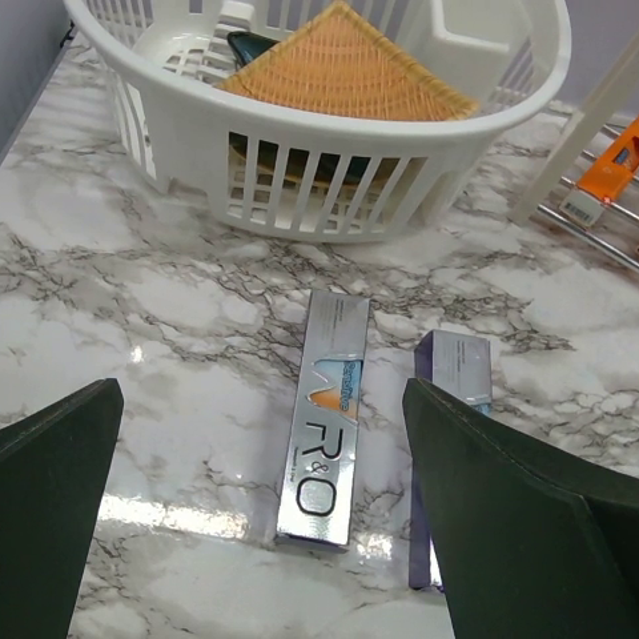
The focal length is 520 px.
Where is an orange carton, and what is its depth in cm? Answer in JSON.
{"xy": [614, 169], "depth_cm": 49.1}
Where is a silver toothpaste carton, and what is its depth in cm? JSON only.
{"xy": [316, 509], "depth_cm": 33.3}
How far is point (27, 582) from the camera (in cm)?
9.5
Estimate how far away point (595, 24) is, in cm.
57.1
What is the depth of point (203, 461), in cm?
37.8
